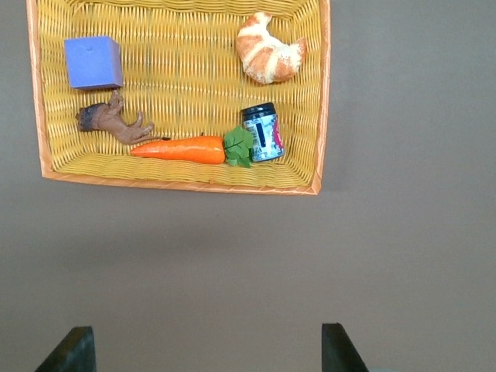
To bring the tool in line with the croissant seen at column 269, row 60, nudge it right.
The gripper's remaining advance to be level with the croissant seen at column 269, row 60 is 15.1in.
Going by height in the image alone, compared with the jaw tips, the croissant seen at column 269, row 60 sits higher.
